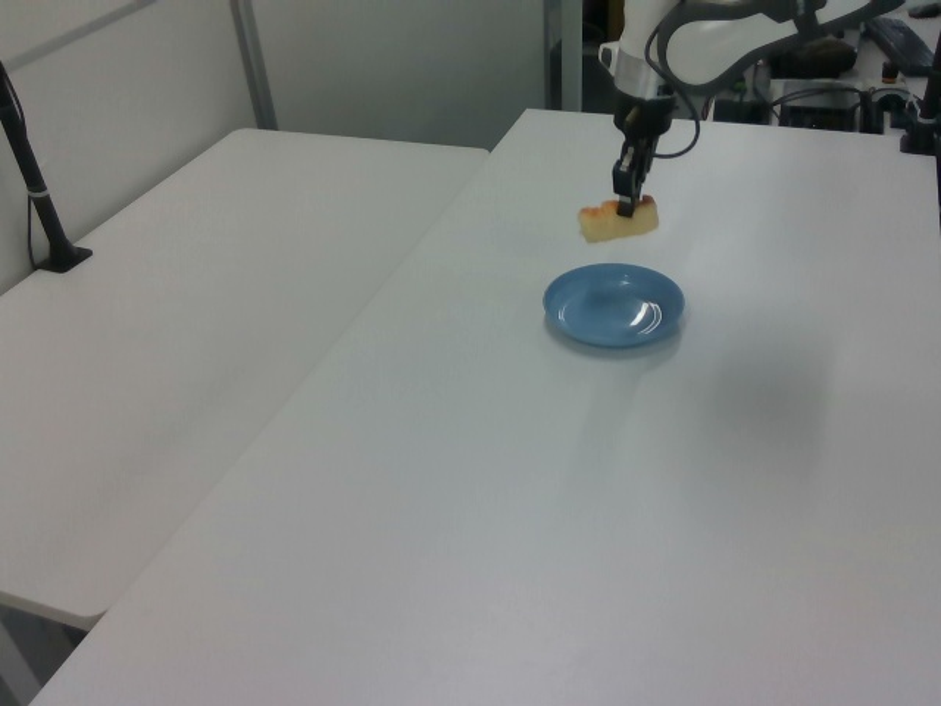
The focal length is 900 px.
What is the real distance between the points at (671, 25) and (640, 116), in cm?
17.4
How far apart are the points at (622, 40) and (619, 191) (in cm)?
19.7
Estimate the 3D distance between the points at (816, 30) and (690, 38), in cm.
12.4
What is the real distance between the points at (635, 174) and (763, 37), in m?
0.299
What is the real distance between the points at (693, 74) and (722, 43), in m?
0.043
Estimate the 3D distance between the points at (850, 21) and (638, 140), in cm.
31.2
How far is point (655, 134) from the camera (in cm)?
113.9
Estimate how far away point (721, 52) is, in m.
0.935
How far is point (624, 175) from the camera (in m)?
1.153
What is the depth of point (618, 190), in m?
1.194
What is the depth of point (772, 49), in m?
0.920
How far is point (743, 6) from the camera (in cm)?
91.7
